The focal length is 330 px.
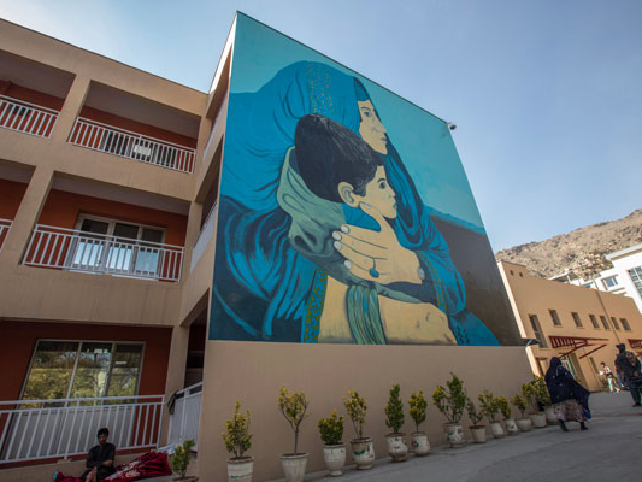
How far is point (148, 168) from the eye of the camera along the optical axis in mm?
9706

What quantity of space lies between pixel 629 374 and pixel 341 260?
28.1 ft

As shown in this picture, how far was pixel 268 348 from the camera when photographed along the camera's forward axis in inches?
241

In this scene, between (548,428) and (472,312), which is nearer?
(548,428)

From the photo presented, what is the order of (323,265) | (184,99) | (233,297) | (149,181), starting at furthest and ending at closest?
(184,99) → (149,181) → (323,265) → (233,297)

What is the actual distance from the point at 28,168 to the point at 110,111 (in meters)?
3.78

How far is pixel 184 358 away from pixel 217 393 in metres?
3.14

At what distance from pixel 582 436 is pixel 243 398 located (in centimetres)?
633

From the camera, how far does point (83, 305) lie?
7.51m

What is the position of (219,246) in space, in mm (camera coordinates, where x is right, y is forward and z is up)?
(-1937, 6436, -103)

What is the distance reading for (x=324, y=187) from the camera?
859cm

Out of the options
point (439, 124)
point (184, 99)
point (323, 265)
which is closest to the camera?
point (323, 265)

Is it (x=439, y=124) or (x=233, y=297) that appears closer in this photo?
(x=233, y=297)

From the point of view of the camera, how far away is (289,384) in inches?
240

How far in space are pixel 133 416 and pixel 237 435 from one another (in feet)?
11.8

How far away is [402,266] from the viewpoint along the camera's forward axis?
9018 millimetres

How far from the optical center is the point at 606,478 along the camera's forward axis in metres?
3.53

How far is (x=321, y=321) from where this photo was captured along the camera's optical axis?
273 inches

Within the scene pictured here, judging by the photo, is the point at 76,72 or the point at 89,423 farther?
the point at 76,72

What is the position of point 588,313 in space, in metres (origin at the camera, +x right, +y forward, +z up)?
(17.77, 21.73, -4.83)

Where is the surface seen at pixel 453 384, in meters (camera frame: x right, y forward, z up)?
(2.92, 7.26, -3.16)

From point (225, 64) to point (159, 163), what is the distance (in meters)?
3.84

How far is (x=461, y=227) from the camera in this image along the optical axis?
11.9 m
